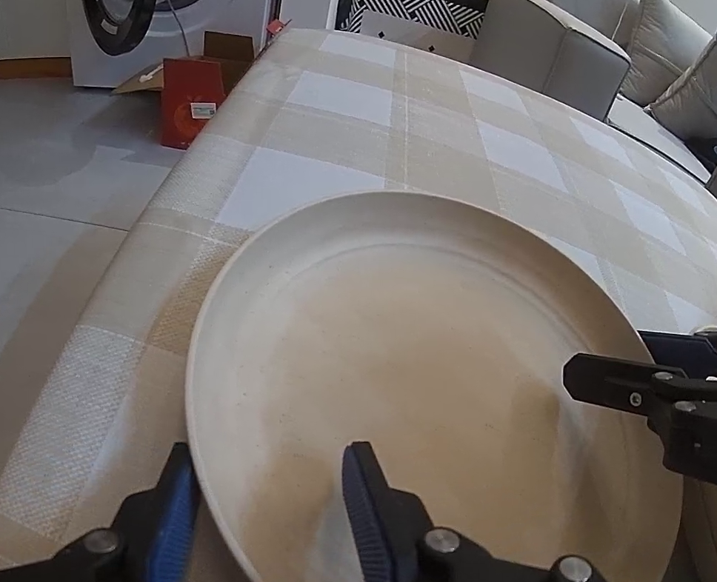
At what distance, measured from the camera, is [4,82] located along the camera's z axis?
1.144 m

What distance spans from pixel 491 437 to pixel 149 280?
0.482ft

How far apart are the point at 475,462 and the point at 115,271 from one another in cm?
15.9

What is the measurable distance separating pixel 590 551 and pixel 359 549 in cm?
10.4

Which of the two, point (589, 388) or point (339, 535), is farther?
point (589, 388)

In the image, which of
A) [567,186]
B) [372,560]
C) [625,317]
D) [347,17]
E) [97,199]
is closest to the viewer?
[372,560]

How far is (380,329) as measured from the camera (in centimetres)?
17.6

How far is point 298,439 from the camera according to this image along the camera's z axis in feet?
0.449

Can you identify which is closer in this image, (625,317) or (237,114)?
(625,317)

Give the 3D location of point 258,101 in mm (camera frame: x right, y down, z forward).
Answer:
(-66, -137, 299)

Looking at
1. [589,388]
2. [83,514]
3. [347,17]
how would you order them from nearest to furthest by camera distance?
[83,514], [589,388], [347,17]

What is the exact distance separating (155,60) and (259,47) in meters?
0.311

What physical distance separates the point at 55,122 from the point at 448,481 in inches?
52.74

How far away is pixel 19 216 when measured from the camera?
0.754m

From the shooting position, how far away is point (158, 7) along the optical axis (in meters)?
0.976

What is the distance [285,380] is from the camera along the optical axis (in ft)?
0.492

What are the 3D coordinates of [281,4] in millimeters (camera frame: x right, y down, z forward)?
(-164, -768, 1026)

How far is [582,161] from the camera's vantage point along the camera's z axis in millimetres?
392

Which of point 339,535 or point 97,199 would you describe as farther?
point 97,199

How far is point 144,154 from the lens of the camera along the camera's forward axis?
0.966 metres

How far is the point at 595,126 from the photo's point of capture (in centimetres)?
50.7

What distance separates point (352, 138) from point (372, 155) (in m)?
0.023

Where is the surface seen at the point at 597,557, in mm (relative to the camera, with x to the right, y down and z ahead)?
(95, 93, 131)
